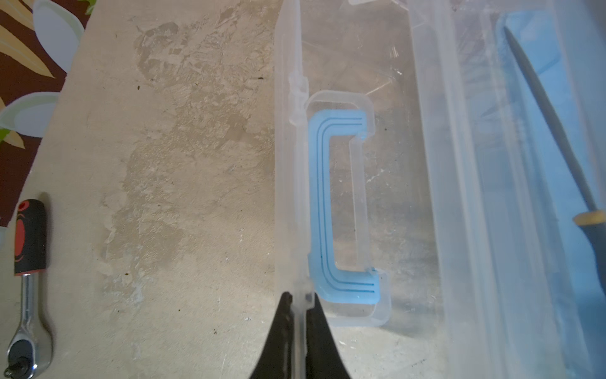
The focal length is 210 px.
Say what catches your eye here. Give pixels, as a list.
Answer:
- ratchet (28, 282)
- blue handle (323, 210)

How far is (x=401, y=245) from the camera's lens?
20.3 cm

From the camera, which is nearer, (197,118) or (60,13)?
(197,118)

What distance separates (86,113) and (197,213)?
0.585ft

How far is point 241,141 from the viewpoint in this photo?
229 mm

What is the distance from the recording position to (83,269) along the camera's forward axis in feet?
0.687

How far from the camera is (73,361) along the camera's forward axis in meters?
0.194

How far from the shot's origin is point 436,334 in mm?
188

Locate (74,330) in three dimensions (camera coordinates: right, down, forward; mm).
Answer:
(-213, 126, 199)

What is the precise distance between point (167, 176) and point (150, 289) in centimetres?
10.6

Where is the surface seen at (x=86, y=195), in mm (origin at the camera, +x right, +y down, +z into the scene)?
(-228, 8, 224)

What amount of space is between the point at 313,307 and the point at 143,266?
0.205 metres

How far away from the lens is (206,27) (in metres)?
0.259

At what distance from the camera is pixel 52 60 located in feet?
0.926

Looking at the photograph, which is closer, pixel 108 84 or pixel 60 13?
pixel 108 84

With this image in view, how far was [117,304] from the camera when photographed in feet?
0.663

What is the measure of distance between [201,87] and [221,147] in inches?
2.94

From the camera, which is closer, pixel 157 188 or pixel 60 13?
pixel 157 188
